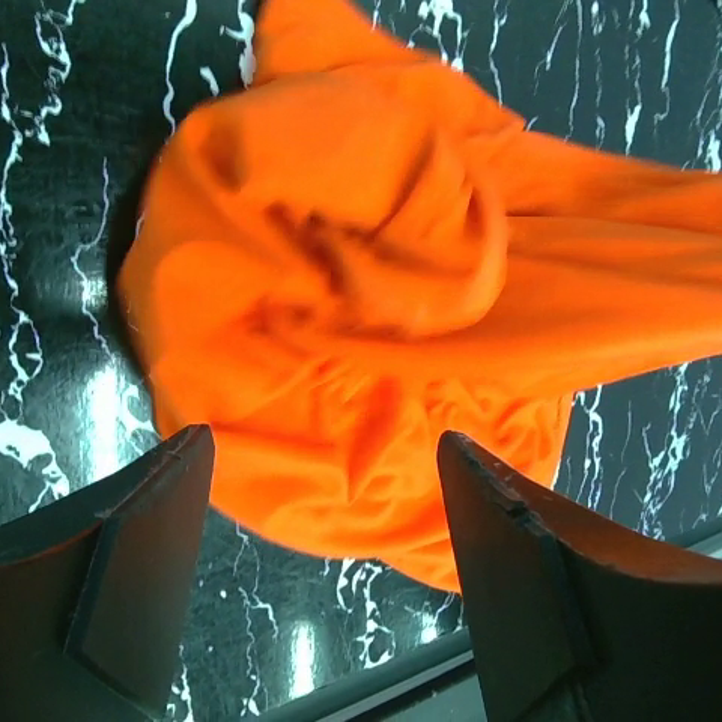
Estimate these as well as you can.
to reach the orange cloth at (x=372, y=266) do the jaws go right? yes
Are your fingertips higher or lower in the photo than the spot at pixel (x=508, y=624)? higher
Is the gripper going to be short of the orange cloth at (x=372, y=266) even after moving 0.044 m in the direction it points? yes
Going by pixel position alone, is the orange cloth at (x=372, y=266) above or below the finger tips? above
